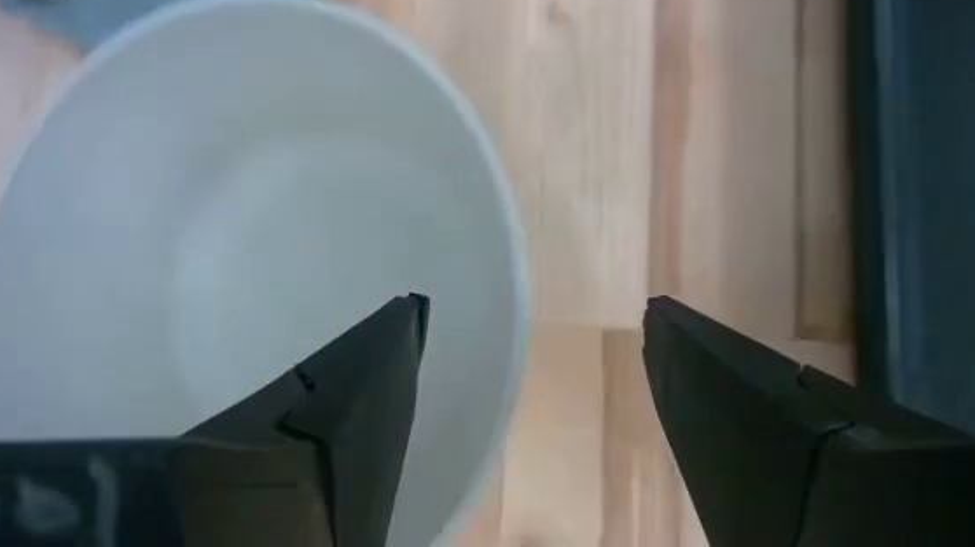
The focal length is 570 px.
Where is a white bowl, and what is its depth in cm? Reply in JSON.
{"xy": [257, 186], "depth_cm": 21.8}
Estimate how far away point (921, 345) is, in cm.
15.8
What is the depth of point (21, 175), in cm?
17.9
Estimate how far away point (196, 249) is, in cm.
21.9
